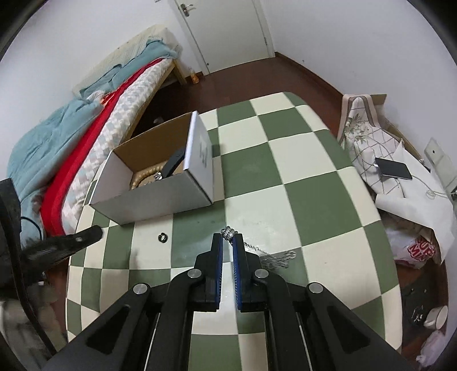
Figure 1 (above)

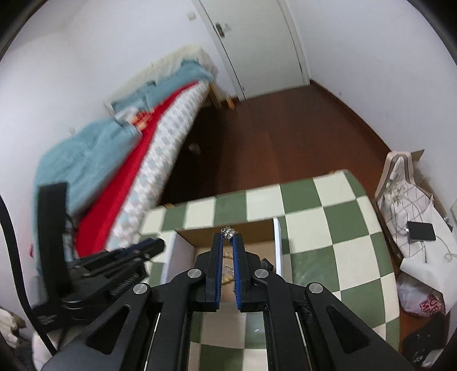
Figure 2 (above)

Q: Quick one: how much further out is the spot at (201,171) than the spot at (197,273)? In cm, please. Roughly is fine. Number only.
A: 123
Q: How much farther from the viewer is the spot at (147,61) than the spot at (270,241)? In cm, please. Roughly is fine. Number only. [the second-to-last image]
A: 108
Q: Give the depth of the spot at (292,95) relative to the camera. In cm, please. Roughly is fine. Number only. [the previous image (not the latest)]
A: 31
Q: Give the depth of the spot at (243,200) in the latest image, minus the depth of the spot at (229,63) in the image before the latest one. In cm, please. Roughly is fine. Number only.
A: -136
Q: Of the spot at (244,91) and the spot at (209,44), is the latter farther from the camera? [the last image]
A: no
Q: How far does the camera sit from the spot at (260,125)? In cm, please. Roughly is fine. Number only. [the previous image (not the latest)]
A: 28
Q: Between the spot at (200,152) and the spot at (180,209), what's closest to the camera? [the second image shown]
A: spot at (180,209)
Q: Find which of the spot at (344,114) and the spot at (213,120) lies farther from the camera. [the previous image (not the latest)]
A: spot at (344,114)
